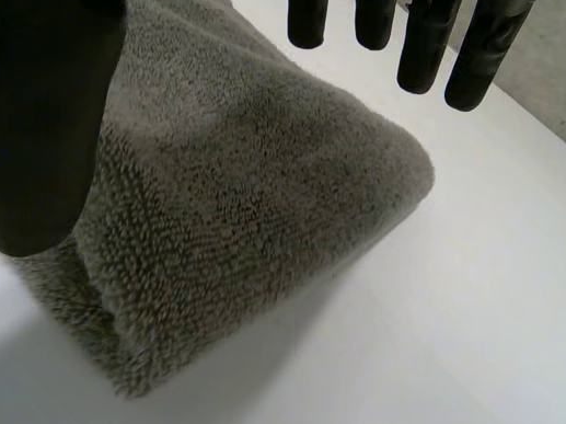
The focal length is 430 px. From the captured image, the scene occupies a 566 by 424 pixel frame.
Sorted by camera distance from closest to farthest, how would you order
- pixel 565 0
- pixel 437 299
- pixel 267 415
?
1. pixel 267 415
2. pixel 437 299
3. pixel 565 0

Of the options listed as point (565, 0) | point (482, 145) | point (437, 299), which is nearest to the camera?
point (437, 299)

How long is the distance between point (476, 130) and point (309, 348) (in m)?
0.366

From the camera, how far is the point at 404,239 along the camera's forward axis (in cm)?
26.4

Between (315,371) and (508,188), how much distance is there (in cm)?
29.9

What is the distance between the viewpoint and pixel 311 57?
1.245 ft

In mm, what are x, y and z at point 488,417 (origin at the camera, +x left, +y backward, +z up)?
(-103, -215, -103)

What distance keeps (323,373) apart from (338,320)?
27 millimetres

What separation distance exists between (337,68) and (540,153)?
0.973ft

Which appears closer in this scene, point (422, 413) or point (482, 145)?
point (422, 413)

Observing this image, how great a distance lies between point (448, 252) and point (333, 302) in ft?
0.358

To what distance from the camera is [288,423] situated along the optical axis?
0.546 ft

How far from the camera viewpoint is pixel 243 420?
160 millimetres

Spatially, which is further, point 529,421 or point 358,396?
point 529,421

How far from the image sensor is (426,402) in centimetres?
20.4

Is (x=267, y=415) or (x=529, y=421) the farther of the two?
(x=529, y=421)

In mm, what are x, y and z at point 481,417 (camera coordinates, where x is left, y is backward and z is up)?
(-98, -213, -102)

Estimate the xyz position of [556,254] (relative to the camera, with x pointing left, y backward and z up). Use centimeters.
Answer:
(-22.7, -35.2, -3.5)

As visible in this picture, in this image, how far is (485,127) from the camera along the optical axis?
48.1cm

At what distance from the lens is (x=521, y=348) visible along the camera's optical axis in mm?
253

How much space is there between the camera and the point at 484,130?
471 millimetres

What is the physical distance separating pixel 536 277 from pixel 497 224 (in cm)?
4.8

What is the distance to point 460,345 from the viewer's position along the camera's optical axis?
0.761ft
